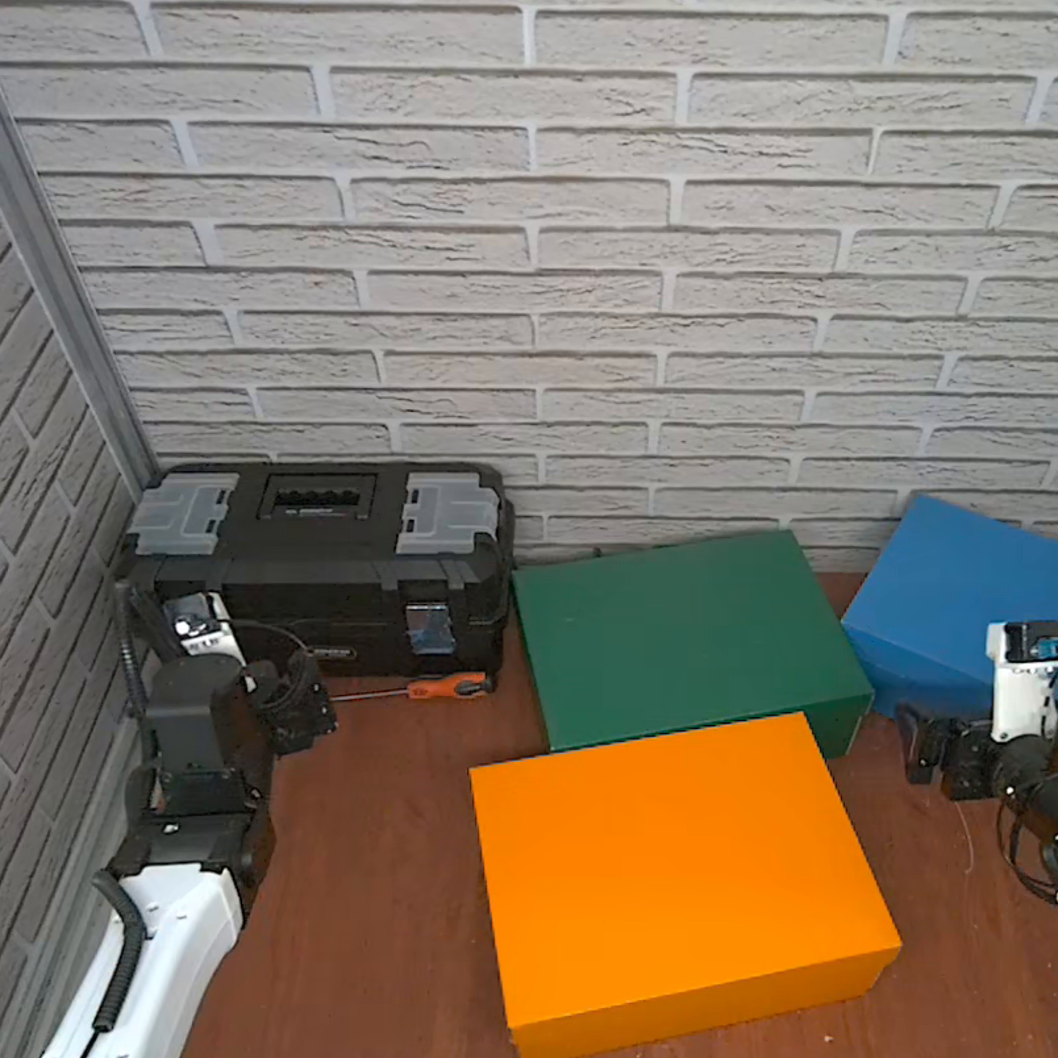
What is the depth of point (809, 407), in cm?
108.9
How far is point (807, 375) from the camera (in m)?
1.051
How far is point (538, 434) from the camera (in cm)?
111.1
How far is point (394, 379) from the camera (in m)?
1.058
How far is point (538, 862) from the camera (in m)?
0.846
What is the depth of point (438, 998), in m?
0.888
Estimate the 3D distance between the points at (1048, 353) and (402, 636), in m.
0.764
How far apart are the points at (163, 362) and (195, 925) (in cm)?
73.2
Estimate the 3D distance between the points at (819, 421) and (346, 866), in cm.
71.5
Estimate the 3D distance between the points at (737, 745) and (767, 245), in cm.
49.3
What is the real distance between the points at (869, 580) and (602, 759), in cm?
38.0
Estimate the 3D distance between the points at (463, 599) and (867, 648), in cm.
43.6
